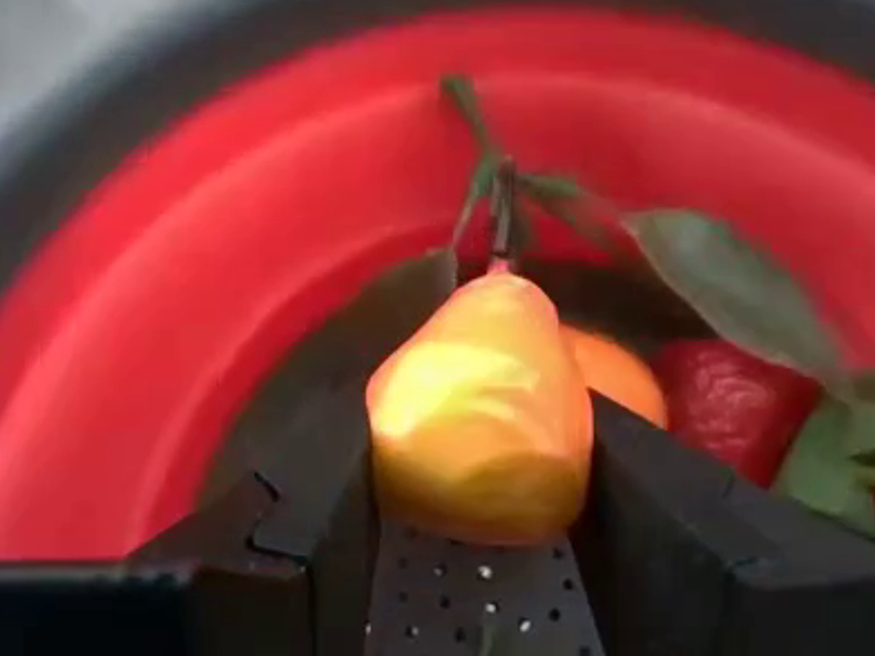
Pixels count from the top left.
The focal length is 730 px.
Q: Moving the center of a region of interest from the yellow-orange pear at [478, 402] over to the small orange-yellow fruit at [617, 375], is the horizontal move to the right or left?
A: right
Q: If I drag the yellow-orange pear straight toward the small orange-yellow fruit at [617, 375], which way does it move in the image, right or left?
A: right
